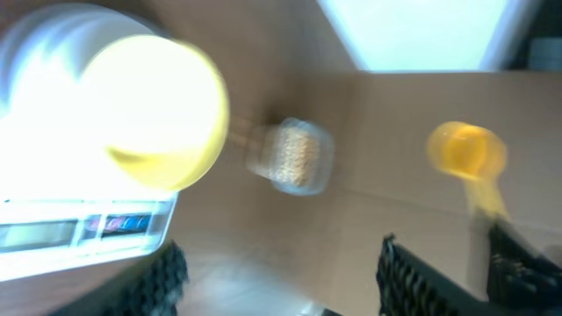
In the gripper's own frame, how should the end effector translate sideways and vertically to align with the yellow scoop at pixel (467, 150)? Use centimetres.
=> right 21.6 cm; down 6.5 cm
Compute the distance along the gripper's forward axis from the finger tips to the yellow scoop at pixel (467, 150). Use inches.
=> 9.1 in
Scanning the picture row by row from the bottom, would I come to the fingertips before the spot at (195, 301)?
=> no
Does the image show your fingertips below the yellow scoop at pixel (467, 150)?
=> yes
